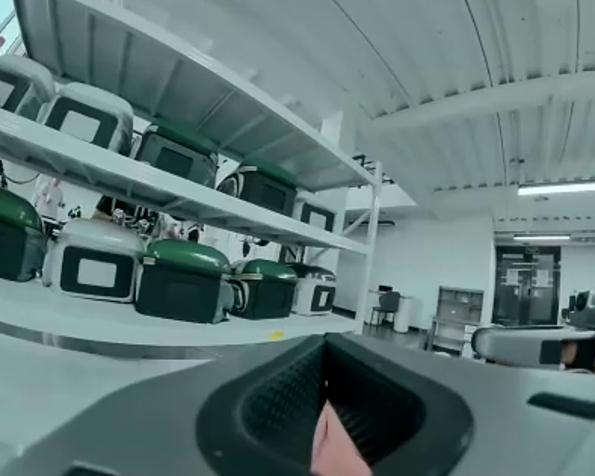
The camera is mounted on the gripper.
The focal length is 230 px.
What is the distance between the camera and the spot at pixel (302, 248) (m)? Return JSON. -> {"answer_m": 1.784}
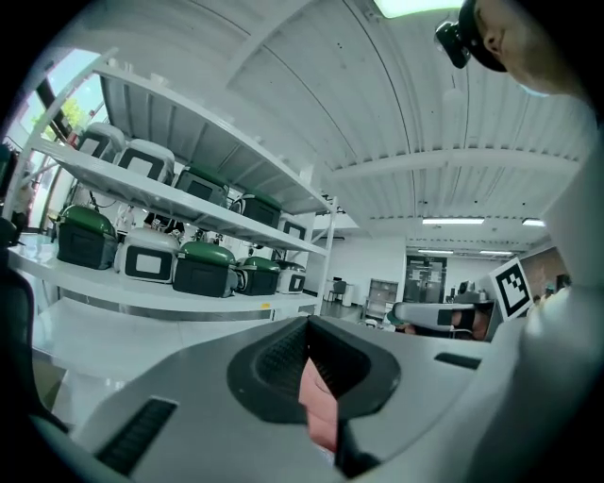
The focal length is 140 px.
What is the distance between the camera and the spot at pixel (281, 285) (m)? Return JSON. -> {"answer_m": 1.185}
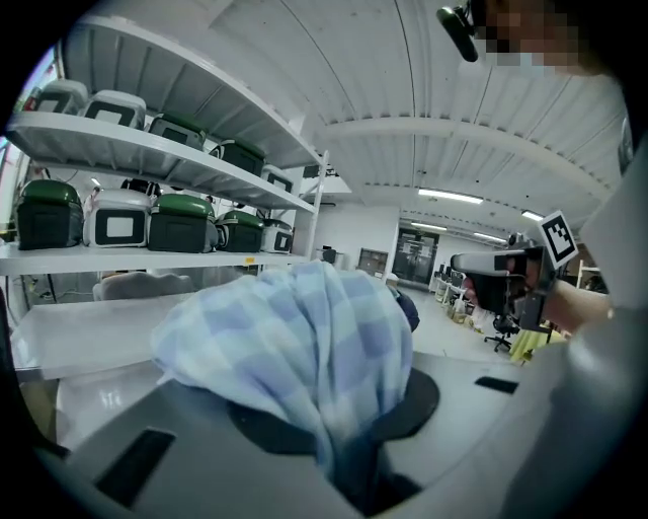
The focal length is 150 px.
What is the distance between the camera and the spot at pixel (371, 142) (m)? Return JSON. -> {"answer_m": 2.011}
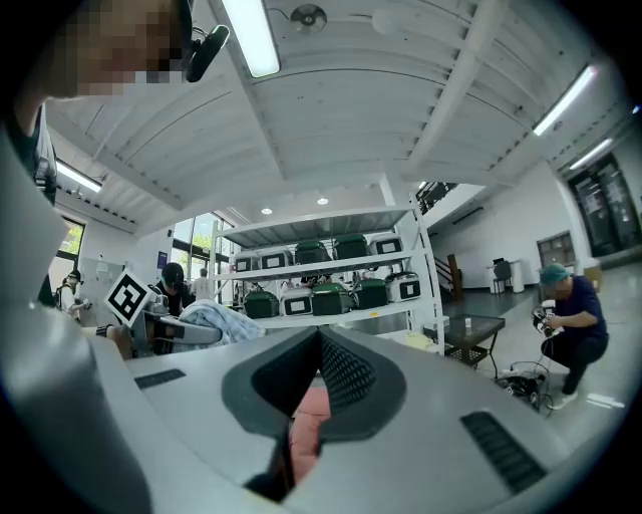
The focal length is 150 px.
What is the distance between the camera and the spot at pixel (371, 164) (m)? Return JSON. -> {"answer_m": 2.100}
